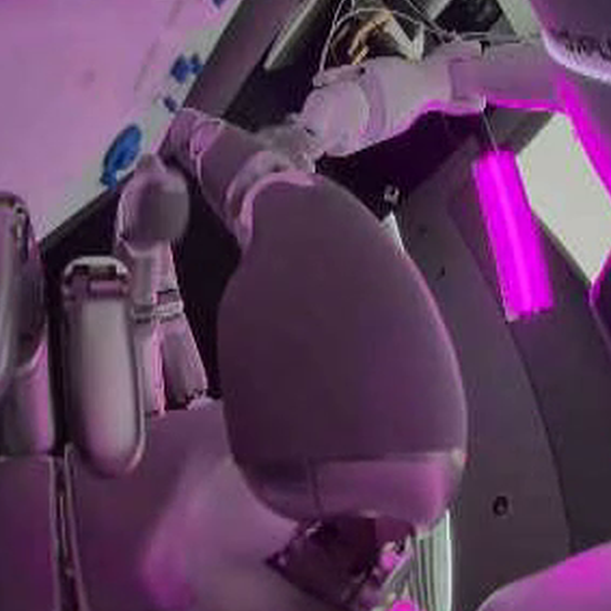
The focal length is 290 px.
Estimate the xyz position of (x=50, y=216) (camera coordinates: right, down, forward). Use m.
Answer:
(-0.270, -0.068, 0.221)

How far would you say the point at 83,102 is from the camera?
0.154m

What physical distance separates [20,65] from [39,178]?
0.109 metres

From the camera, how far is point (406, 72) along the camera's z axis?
426 mm

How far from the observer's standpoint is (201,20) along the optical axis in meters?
0.233

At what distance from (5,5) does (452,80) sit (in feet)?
2.039

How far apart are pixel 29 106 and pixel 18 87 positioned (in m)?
0.020

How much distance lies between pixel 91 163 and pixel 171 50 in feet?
0.446

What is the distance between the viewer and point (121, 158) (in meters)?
0.274

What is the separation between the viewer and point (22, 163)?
4.96 inches

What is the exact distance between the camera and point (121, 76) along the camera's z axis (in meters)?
0.181

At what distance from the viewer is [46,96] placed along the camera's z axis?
11.1cm

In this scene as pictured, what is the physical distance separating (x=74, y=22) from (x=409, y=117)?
482 mm

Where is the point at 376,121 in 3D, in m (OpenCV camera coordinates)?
(0.123, -0.221, 0.421)

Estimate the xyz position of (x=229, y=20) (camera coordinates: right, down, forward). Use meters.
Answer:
(-0.086, -0.317, 0.312)

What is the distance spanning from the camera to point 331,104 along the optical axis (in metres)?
0.391

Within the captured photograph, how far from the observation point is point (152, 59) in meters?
0.205

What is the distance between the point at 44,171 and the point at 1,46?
125 millimetres
